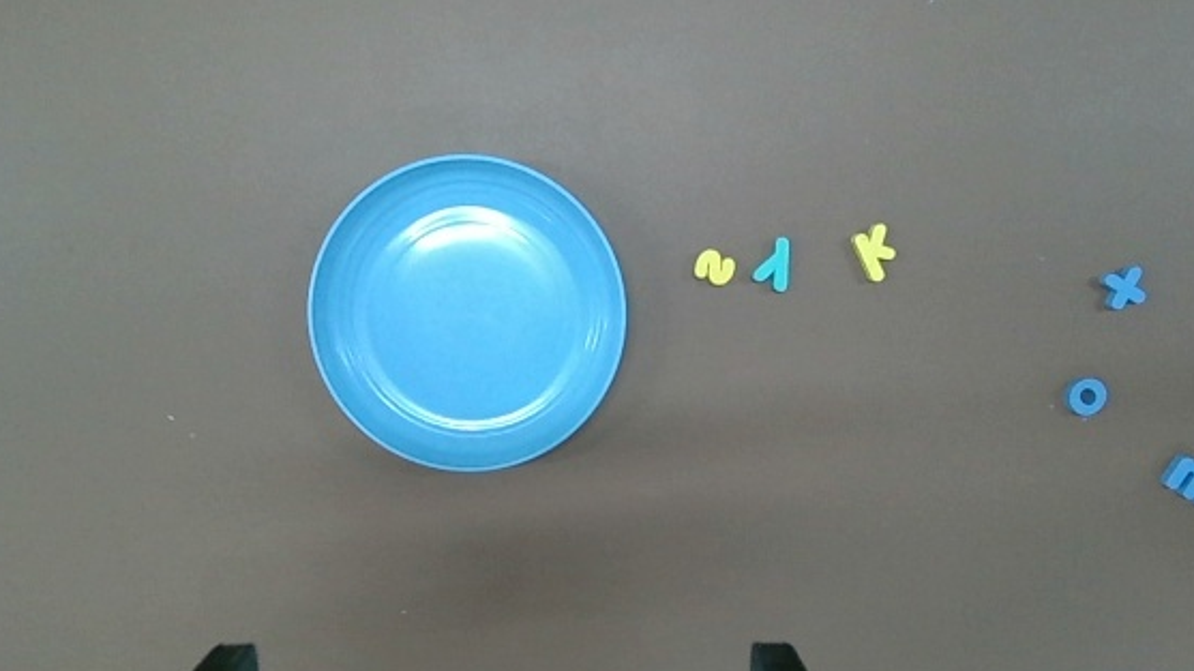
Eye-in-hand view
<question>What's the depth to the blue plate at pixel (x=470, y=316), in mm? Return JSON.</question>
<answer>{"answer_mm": 534}</answer>
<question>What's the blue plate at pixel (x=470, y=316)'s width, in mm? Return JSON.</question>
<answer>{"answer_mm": 196}</answer>
